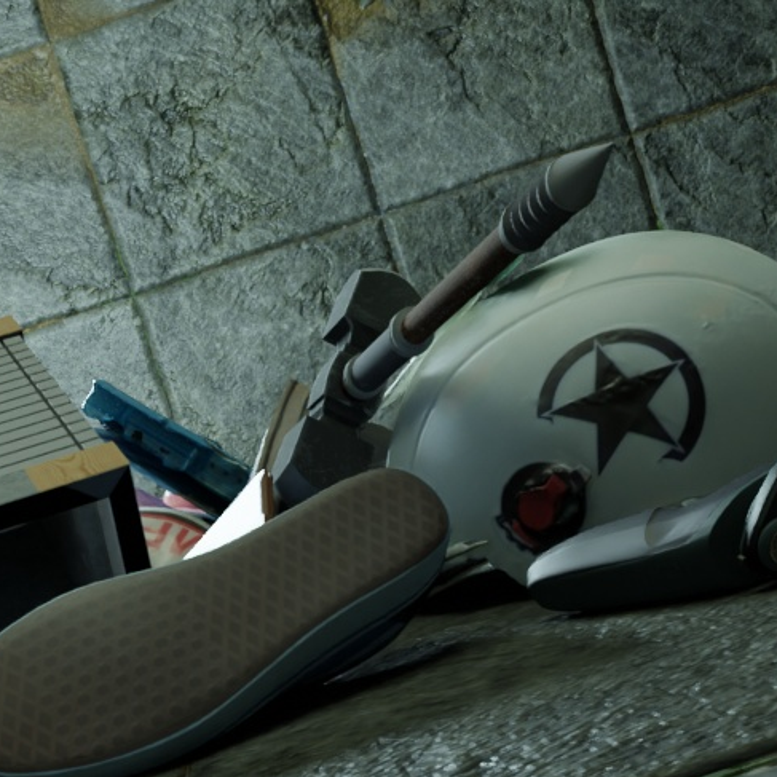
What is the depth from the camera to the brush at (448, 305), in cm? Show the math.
Edge pixels: (402, 341), (502, 245)
Real size across the view ≈ 8.0 cm
Size in the image = √((502 − 402)² + (341 − 245)²) = 139 px
Focal length ≈ 1460 px
Depth = focal length × real size / size in the image = 1460 × 8.0 / 139 = 84.0 cm
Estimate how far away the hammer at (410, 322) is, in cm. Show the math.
Edge pixels: (566, 153), (269, 515)
Real size across the view ≈ 22.6 cm
Size in the image = √((566 − 269)² + (515 − 153)²) = 468 px
Depth = focal length × real size / size in the image = 1460 × 22.6 / 468 = 70.5 cm
